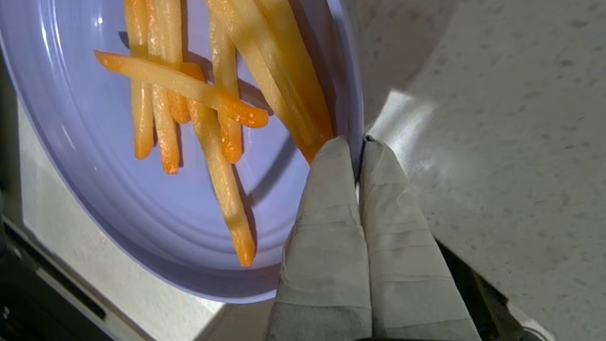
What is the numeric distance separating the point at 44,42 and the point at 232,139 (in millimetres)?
110

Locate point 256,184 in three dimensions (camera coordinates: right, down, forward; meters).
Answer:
(-0.021, 0.006, 0.175)

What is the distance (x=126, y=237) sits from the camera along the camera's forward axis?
0.696ft

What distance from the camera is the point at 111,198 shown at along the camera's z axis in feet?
0.695

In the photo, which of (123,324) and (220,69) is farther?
(123,324)

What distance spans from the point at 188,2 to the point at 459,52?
0.113 meters

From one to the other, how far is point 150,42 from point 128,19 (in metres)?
0.013

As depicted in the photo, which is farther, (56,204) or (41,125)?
(56,204)

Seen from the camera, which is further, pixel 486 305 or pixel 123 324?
pixel 123 324

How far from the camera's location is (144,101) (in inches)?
7.11

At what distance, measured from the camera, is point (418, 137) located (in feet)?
0.595

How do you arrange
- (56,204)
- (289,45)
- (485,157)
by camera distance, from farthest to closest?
(56,204) > (485,157) > (289,45)

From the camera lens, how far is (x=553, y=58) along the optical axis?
0.471ft

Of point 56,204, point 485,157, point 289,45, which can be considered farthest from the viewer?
point 56,204

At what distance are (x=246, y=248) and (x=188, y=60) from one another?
0.087m

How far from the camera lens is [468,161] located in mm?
177

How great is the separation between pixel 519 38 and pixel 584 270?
4.41 inches

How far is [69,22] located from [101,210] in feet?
0.310

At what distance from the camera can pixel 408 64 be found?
0.548 feet

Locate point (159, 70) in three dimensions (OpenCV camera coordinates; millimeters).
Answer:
(-60, -42, 167)

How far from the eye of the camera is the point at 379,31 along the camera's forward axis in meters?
0.166

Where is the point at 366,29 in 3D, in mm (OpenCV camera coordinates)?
(27, -60, 167)

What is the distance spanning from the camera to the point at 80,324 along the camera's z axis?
1.484 feet
